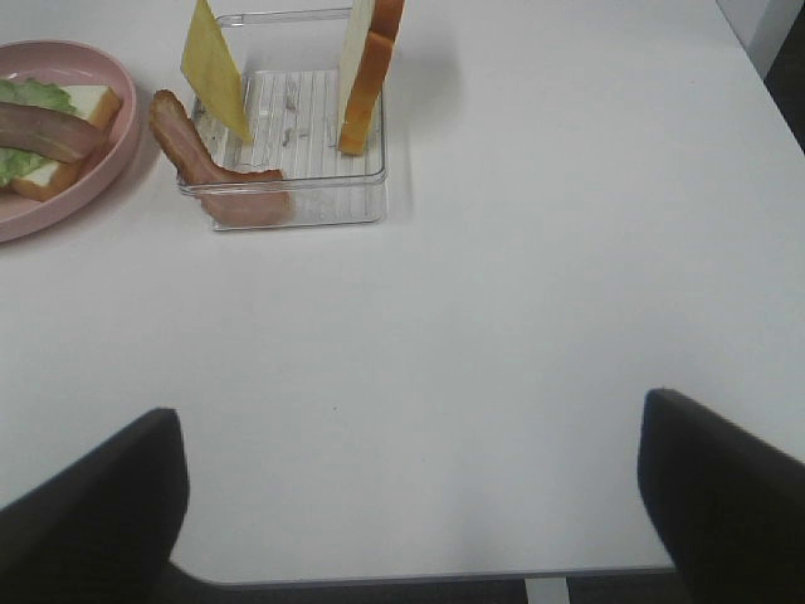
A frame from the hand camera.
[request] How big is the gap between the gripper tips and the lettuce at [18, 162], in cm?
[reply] 43.3 cm.
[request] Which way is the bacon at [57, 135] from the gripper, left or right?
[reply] Left.
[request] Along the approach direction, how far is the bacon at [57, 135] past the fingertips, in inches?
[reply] 14.4 in.
